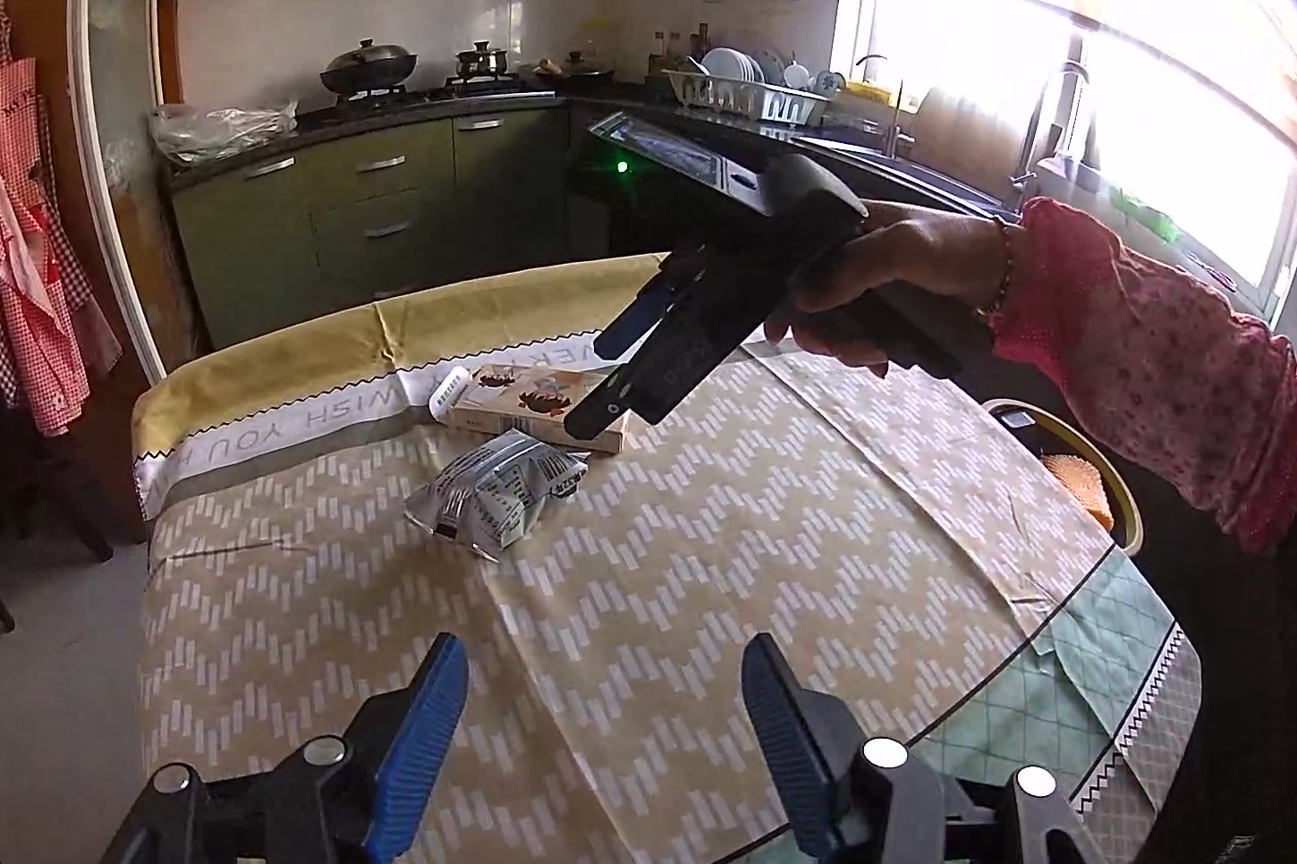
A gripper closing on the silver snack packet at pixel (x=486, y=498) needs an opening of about 5 centimetres.
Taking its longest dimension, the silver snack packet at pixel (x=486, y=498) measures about 7 centimetres.
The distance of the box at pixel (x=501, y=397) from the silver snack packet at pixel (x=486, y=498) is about 10 centimetres.
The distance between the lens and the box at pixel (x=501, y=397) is 31 centimetres.
